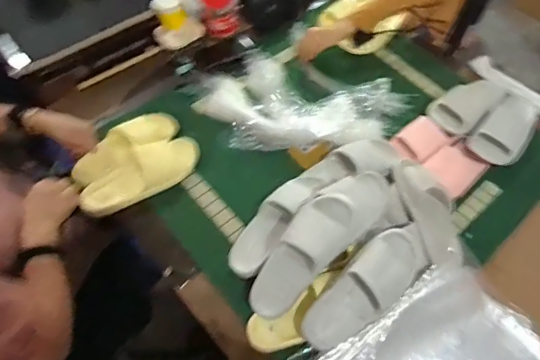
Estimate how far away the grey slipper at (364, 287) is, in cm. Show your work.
Opposite edges: (414, 225), (310, 344)
Real size across the line of sight ≈ 29.4 cm
Apparent size = √((414 - 310)² + (344 - 225)²) = 158 px
Focal length ≈ 400 px
Distance = focal length × real size / apparent size = 400 × 29.4 / 158 = 74.4 cm
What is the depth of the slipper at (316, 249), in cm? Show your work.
Opposite edges: (249, 304), (381, 175)
Real size across the line of sight ≈ 35.9 cm
Apparent size = √((381 - 249)² + (304 - 175)²) = 185 px
Distance = focal length × real size / apparent size = 400 × 35.9 / 185 = 77.6 cm
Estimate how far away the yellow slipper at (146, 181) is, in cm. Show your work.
Opposite edges: (79, 198), (199, 146)
Real size across the line of sight ≈ 29.8 cm
Apparent size = √((199 - 79)² + (198 - 146)²) = 131 px
Distance = focal length × real size / apparent size = 400 × 29.8 / 131 = 91.0 cm
